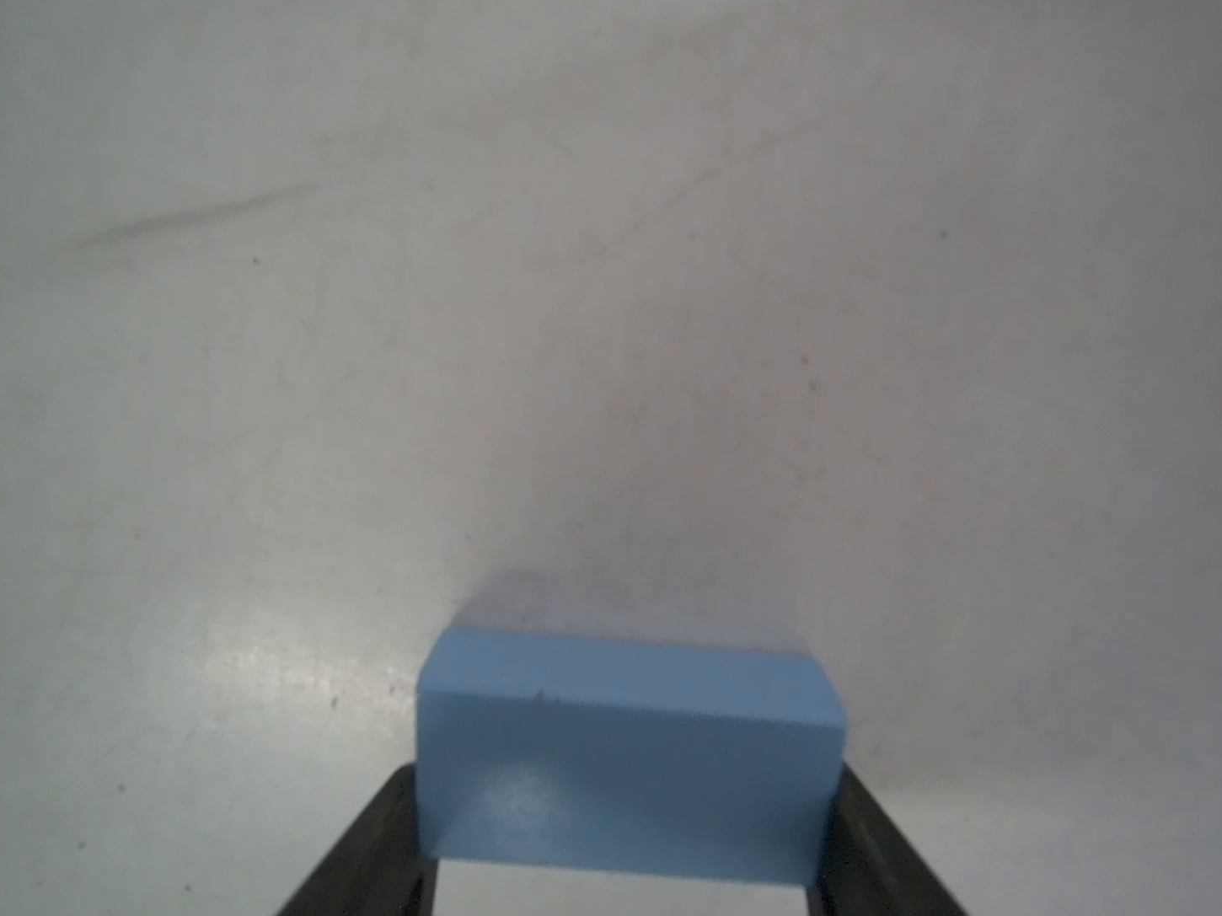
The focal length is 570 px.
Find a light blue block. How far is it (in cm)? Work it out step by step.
Position in the image: (597, 753)
Endpoints: (417, 740), (839, 773)
Apparent size = sqrt((839 - 417)**2 + (773 - 740)**2) = 423 px
Actual size ~ 6.0 cm
Distance = focal length * actual size / apparent size = 570 * 6.0 / 423 = 8.1 cm
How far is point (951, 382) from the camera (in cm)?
8.1
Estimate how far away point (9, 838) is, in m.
0.100
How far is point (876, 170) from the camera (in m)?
0.074
